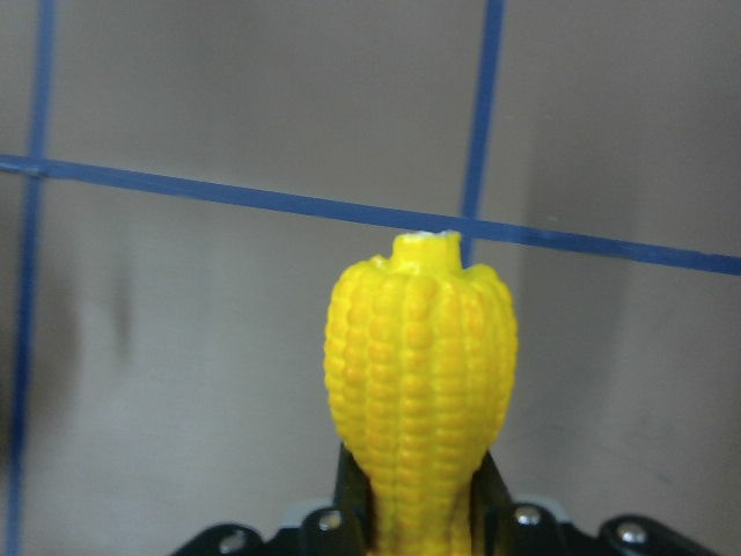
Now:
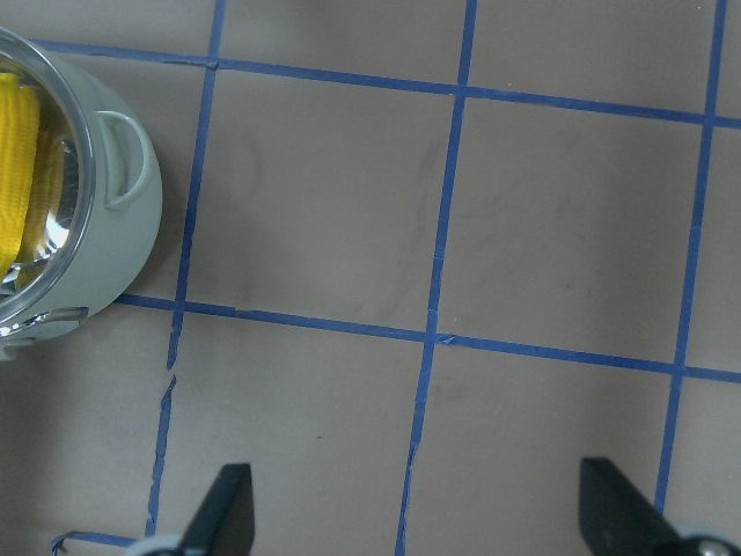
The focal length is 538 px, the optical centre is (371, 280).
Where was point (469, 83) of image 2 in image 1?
[482, 216]
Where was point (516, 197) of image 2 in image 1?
[557, 413]
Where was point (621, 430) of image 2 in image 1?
out of view
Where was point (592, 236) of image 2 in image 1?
[681, 481]
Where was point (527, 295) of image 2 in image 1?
out of view
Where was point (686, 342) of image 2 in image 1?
out of view
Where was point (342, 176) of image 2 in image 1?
[261, 368]
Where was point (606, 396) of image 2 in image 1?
out of view
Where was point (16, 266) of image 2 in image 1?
out of view
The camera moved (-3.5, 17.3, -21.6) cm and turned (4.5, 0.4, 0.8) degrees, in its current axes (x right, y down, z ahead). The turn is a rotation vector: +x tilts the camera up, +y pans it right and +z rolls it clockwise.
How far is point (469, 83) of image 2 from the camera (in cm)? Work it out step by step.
Same point in image 1: (482, 216)
Lens distortion: small
Corrected for the turn = (482, 216) rotated by (-4.5, -0.4, -0.8) degrees = (477, 257)
Parallax in y = 257 - 83 = 174 px
Pixels from centre = 257 - 280 = -23 px
Depth = (focal length · move down - pixels from centre · move ahead) / parallax = (538 · 17.3 - (-23) · (-21.6)) / 174 = (9307.4 - 496.8) / 174 = 8810.6 / 174 = 50.6 cm
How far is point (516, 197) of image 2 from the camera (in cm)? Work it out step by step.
Same point in image 1: (557, 413)
Lens distortion: small
Corrected for the turn = (557, 413) rotated by (-4.5, -0.4, -0.8) degrees = (559, 456)
Parallax in y = 456 - 197 = 259 px
Pixels from centre = 456 - 280 = 176 px
Depth = (focal length · move down - pixels from centre · move ahead) / parallax = (538 · 17.3 - 176 · (-21.6)) / 259 = (9307.4 - (-3801.6)) / 259 = 13109 / 259 = 50.6 cm
